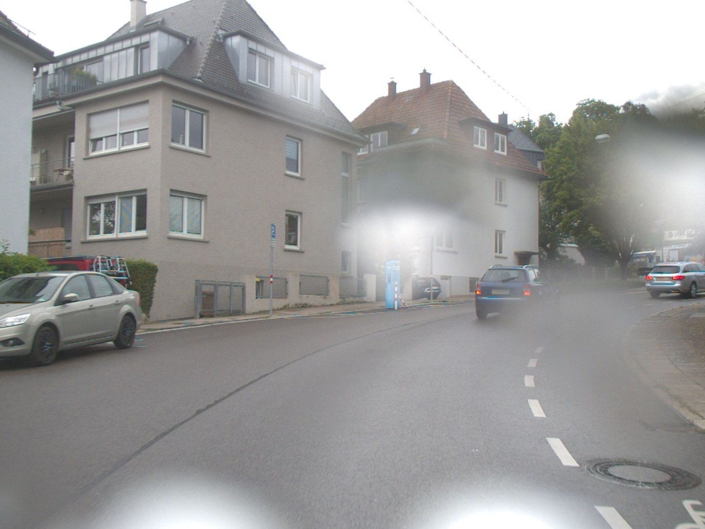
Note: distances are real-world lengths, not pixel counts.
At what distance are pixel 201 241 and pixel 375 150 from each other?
62.4 feet

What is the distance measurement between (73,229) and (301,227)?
9472mm

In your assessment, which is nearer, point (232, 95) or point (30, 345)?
point (30, 345)

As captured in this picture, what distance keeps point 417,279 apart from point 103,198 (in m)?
16.3

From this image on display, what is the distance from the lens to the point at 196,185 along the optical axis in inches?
1060

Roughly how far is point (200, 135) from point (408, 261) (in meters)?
11.4

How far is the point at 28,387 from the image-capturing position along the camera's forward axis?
9.59 metres

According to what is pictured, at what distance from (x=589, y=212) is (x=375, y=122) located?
14886 millimetres

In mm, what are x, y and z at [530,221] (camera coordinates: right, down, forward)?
(11300, -2639, 47710)

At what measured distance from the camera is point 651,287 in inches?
1239

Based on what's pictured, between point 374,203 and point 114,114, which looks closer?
point 114,114

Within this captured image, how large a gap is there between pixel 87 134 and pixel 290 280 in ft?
30.8

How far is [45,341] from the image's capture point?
12.0 meters

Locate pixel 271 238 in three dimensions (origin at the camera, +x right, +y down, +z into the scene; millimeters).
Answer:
(-3297, -990, 30221)

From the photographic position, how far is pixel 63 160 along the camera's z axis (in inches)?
1236

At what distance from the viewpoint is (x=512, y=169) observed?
149 ft

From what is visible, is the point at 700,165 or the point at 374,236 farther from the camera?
the point at 374,236

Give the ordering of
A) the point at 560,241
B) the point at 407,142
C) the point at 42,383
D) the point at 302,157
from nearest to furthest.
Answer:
the point at 42,383
the point at 302,157
the point at 407,142
the point at 560,241

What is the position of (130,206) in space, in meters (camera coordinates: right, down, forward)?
(-8.01, -1.99, 26.84)

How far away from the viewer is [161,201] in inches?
1008

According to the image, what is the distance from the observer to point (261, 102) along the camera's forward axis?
29.4 meters

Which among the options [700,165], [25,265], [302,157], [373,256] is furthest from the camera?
[373,256]

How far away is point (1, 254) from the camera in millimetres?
18430
